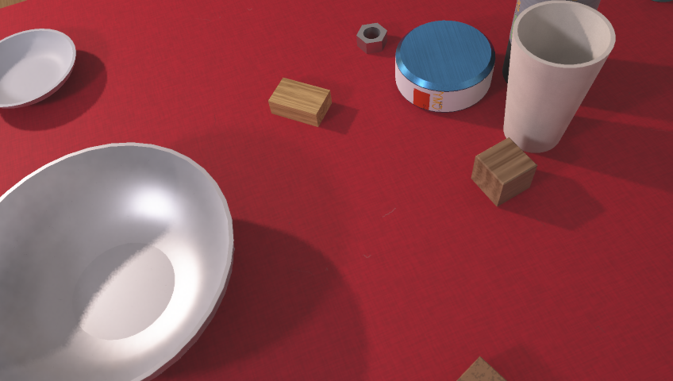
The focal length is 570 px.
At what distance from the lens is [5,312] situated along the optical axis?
402mm

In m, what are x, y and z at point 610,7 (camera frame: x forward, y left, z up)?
(0.548, -0.264, 0.176)

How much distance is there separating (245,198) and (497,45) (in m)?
0.275

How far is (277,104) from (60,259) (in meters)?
0.214

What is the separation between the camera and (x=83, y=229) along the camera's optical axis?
44.8cm

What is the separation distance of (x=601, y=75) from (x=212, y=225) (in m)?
0.360

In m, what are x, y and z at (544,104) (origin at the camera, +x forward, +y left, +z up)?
(0.408, -0.149, 0.062)

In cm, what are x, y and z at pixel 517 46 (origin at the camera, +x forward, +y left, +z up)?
(38.8, -12.3, 9.8)

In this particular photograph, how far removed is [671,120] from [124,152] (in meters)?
0.442

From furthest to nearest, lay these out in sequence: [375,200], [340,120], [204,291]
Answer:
[340,120], [375,200], [204,291]

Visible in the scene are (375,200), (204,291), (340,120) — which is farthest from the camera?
(340,120)

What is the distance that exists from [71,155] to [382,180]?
24.1cm

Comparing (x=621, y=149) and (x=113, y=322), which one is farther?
(x=621, y=149)

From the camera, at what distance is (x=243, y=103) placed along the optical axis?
52.2 cm

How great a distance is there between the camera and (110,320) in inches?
16.25

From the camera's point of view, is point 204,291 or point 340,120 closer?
point 204,291

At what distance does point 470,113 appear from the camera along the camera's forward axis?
19.40 inches

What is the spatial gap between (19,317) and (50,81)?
0.828ft

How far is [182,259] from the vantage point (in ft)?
1.422

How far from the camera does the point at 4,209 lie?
416mm

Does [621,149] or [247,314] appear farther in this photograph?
[621,149]

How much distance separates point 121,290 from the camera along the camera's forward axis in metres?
0.425

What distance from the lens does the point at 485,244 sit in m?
0.424
